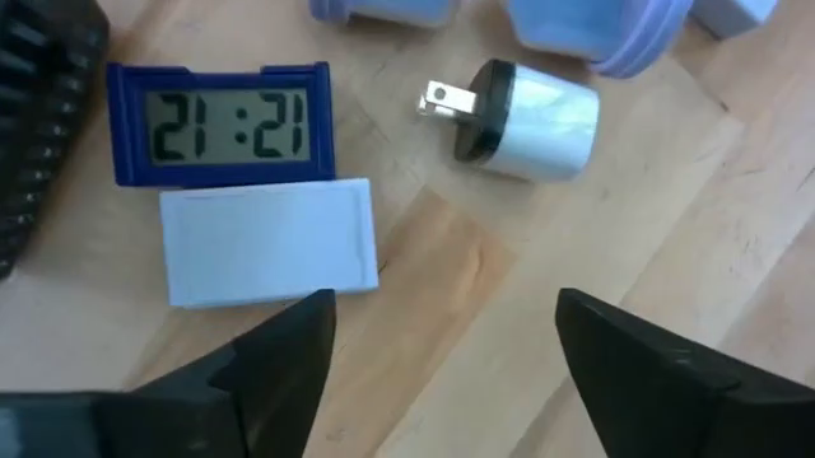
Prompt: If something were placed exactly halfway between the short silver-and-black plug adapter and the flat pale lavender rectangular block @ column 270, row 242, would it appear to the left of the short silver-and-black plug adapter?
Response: Yes.

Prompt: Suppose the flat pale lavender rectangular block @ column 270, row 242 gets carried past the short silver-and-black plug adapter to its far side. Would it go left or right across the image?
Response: Right.

